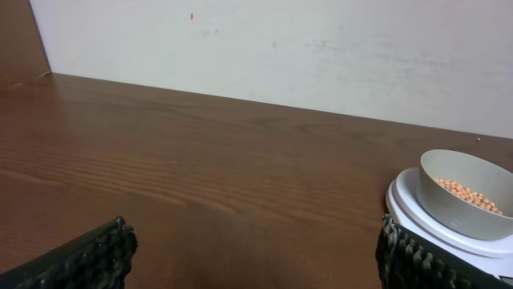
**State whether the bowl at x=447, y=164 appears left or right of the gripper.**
Right.

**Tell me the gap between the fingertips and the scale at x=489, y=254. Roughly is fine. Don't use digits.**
Thirty-one centimetres.

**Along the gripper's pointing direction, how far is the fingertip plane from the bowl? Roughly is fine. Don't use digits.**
Twenty-two centimetres.

